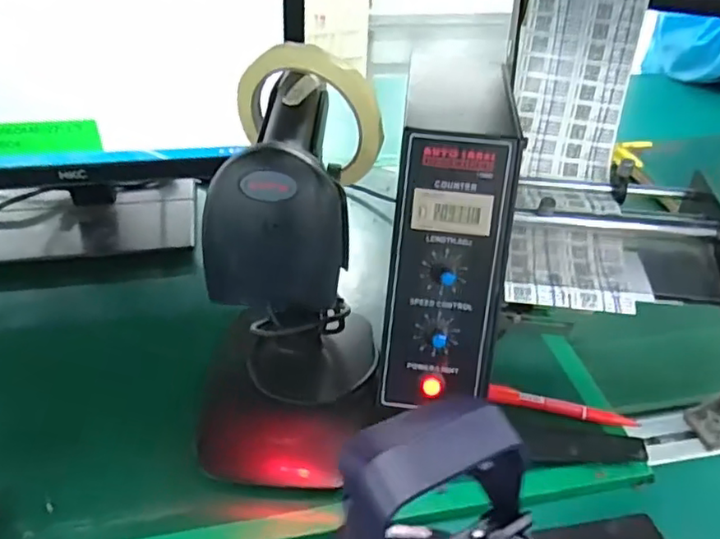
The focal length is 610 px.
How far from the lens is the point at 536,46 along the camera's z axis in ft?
1.410

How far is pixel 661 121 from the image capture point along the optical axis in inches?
45.38

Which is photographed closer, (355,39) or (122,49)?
(122,49)

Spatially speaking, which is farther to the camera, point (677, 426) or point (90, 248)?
point (90, 248)

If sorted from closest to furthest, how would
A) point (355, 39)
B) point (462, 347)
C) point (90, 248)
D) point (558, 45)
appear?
point (462, 347) → point (558, 45) → point (90, 248) → point (355, 39)

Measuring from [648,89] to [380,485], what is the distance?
3.922 ft

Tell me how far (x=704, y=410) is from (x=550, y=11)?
0.337m

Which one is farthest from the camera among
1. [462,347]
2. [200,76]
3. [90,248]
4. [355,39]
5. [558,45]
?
[355,39]

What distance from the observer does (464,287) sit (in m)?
0.383

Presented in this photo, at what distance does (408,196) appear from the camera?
14.64 inches

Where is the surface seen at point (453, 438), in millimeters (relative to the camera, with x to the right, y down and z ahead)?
(38, 70, 251)

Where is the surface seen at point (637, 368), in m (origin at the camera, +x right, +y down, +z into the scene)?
(0.245, 0.087, 0.538)

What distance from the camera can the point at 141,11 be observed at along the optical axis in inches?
19.76

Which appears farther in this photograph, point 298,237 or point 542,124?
point 542,124

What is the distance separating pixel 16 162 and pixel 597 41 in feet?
1.684

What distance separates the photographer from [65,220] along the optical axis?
0.667m

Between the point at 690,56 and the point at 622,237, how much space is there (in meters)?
0.885

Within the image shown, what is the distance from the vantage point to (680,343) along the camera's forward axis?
1.701ft

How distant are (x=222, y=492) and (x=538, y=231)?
0.910ft

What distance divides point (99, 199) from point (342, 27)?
0.900m

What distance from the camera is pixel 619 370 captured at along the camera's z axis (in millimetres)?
547

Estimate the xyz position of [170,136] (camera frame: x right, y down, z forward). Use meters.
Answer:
(-0.181, -0.127, 0.584)

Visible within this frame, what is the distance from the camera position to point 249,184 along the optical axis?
284mm
